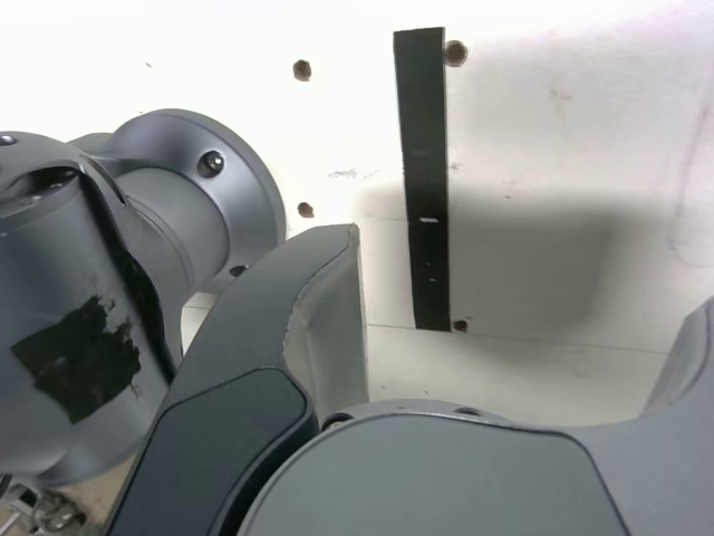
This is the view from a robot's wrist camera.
**0.024m — is the surface at column 544, row 511 closer than that to the camera?
A. Yes
B. No**
B.

**0.3m — is the surface at column 655, row 28 closer than that to the camera?
A. No
B. Yes**
B.

**0.094m — is the surface at column 227, row 111 closer than that to the camera?
A. Yes
B. No**
B.

**0.27m — is the surface at column 691, row 243 closer than that to the camera?
A. Yes
B. No**
A.

**0.5m — is the surface at column 223, row 59 closer than that to the camera?
A. No
B. Yes**
B.

**0.06m — is the surface at column 65, row 277 closer than that to the camera?
A. No
B. Yes**
A.

